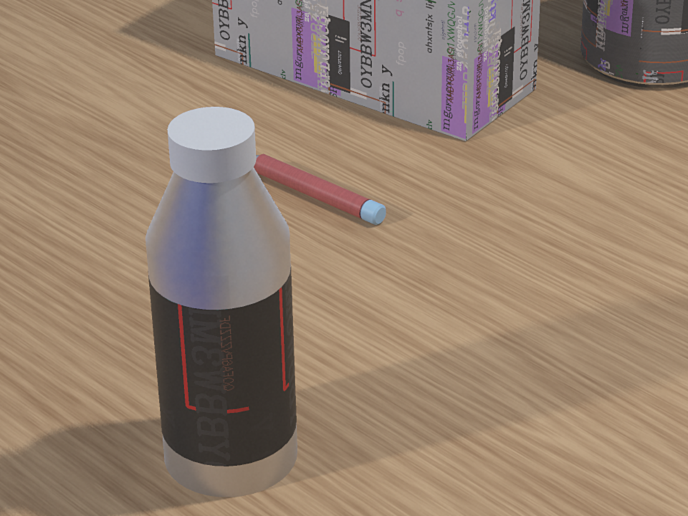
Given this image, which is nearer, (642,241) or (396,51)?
(642,241)

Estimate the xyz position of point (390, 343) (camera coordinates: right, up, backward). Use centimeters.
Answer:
(2.0, -3.6, -79.5)

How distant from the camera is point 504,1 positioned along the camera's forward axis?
918 millimetres

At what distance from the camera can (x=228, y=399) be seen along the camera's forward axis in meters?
0.690

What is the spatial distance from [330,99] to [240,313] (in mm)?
317

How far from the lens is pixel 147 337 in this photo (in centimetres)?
80.1

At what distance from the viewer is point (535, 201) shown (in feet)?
2.906

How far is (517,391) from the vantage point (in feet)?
2.514

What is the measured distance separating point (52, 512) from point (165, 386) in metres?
0.065

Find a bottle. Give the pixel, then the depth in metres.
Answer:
(222, 312), 0.668 metres

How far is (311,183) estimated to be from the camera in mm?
886

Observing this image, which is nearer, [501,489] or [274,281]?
[274,281]

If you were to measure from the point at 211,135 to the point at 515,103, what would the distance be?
33.8cm

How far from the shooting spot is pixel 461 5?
2.932ft

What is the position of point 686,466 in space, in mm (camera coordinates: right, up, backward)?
(130, -80, -726)

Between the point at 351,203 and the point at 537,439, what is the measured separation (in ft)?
0.582

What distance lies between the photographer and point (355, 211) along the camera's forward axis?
0.871m

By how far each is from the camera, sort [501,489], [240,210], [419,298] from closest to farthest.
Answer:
[240,210] < [501,489] < [419,298]
